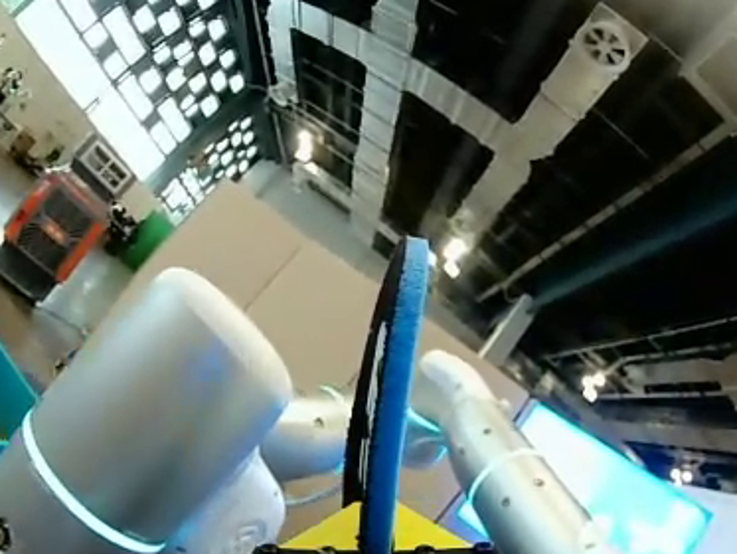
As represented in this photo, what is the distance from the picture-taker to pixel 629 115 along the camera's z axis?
436.6cm

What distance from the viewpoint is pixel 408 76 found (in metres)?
6.166

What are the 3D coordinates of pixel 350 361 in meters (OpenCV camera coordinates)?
(-0.095, 0.442, 2.175)

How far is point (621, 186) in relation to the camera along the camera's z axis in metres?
5.198

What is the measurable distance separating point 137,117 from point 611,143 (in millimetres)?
8264

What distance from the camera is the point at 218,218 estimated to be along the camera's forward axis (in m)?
2.542

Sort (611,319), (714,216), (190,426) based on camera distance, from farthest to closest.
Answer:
1. (611,319)
2. (714,216)
3. (190,426)

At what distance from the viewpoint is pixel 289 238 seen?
2.478m

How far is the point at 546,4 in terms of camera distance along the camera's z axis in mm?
4020

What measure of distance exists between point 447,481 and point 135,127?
27.521 ft

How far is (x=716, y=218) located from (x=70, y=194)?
6.565 meters

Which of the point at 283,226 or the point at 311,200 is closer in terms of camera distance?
the point at 283,226

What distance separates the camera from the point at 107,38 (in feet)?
18.618

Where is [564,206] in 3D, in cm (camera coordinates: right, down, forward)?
(315.6, -123.9, 625.9)

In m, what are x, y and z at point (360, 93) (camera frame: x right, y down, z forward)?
(-0.162, -3.450, 7.326)

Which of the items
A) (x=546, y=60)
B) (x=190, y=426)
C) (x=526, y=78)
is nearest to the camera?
(x=190, y=426)

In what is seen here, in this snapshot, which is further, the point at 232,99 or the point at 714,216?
the point at 232,99

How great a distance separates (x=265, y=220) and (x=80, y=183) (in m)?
1.842

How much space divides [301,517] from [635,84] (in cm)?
557.7

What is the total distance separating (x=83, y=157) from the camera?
2803 millimetres

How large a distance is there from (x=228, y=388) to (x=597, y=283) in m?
7.191

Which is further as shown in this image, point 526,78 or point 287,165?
point 287,165

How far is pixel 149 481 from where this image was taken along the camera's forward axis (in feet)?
0.466
